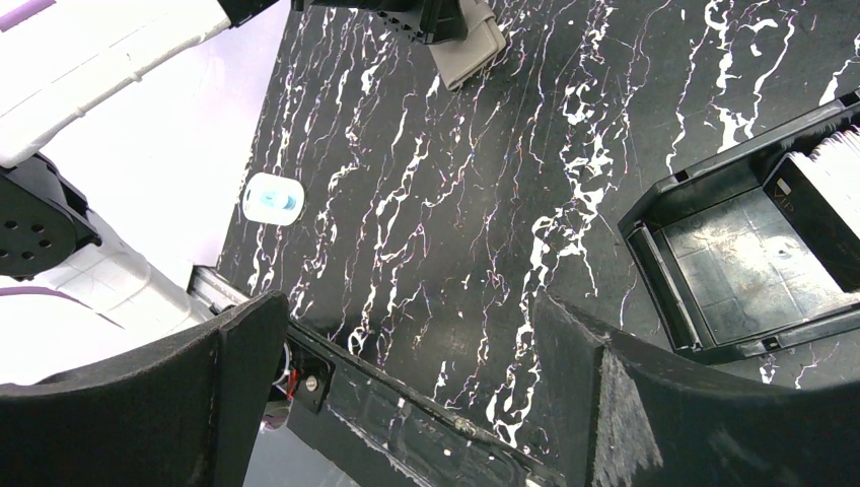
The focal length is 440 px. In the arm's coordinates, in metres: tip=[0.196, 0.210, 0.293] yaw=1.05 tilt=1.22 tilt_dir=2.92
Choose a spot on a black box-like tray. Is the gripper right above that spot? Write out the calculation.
Black box-like tray: pixel (747, 296)
Where the gripper would land: (625, 331)
Offset right in the picture ≈ 0.088 m
Offset up in the picture ≈ 0.022 m
Picture right, in the arm's axes = (cos(yaw), sin(yaw)) = (cos(1.05), sin(1.05)) = (0.498, 0.867)
Picture up, in the arm's axes = (-sin(yaw), cos(yaw)) = (-0.867, 0.498)
Move = offset right * picture right + offset up * picture up = 0.088 * (0.498, 0.867) + 0.022 * (-0.867, 0.498) = (0.025, 0.087) m
Goal = tip + move = (0.196, 0.210) + (0.025, 0.087) = (0.221, 0.297) m
Length of the move = sqrt(0.025^2 + 0.087^2) = 0.091 m
Lined up (within 0.02 m)? 0.091 >= 0.02, so no
